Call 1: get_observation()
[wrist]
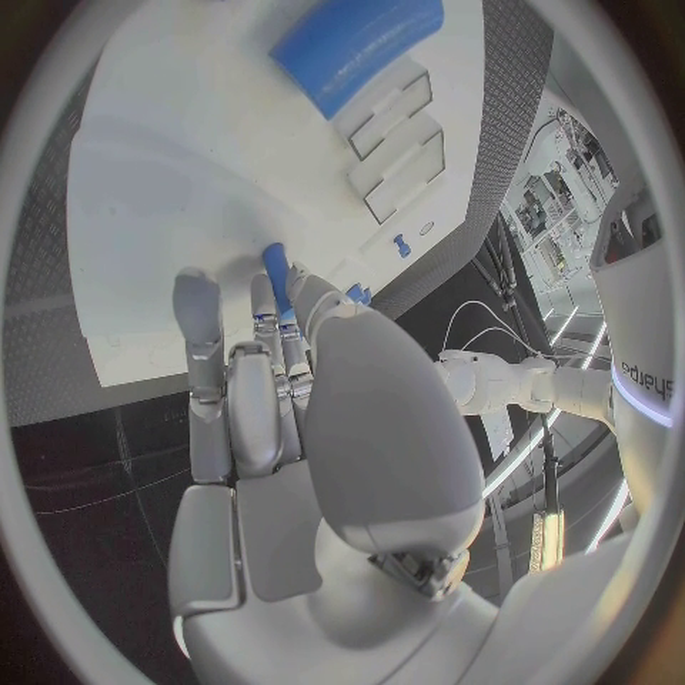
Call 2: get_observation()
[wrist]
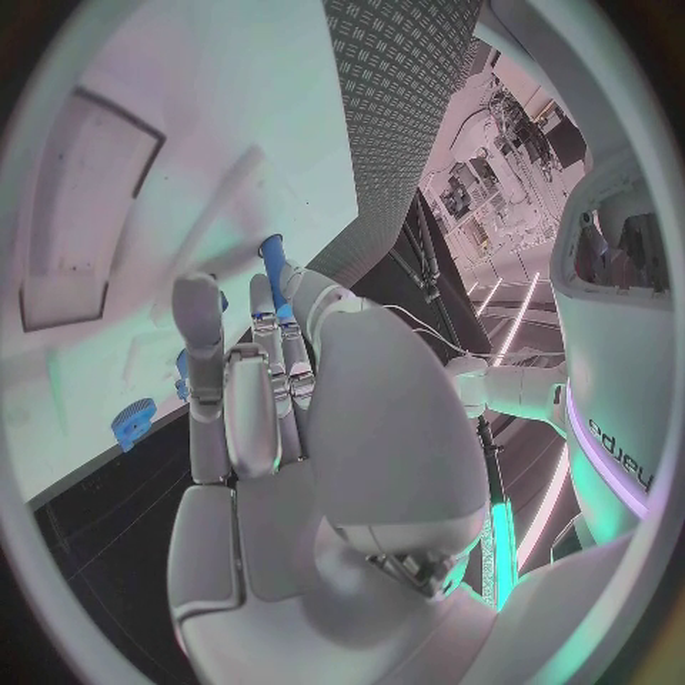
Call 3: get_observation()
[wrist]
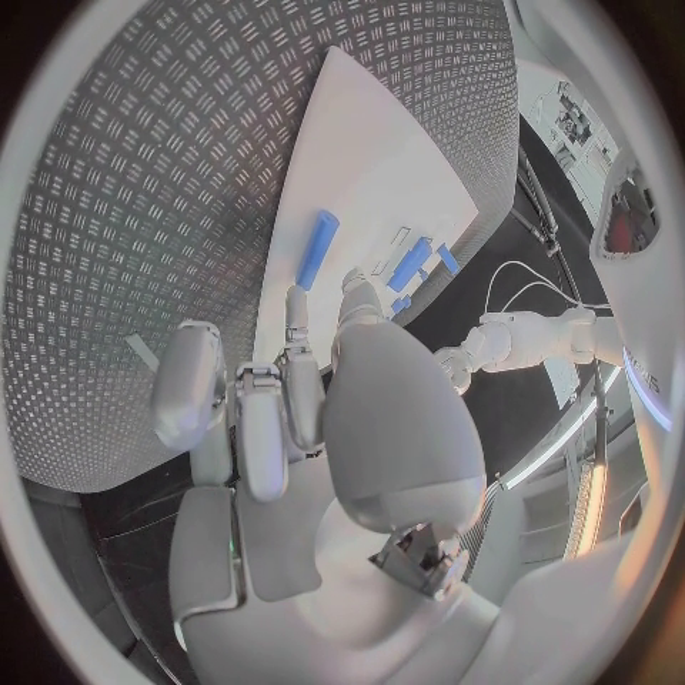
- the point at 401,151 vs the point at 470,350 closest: the point at 401,151
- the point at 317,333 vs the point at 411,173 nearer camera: the point at 411,173
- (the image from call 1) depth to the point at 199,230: 9 centimeters
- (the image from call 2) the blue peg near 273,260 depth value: 12 centimeters
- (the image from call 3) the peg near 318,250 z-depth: 12 centimeters
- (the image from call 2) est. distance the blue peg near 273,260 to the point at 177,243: 6 centimeters
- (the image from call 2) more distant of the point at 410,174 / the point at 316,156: the point at 410,174
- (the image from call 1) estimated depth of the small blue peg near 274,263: 12 centimeters
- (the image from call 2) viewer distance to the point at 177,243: 7 centimeters
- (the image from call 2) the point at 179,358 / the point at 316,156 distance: 18 centimeters
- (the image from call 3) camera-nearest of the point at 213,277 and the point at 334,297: the point at 213,277
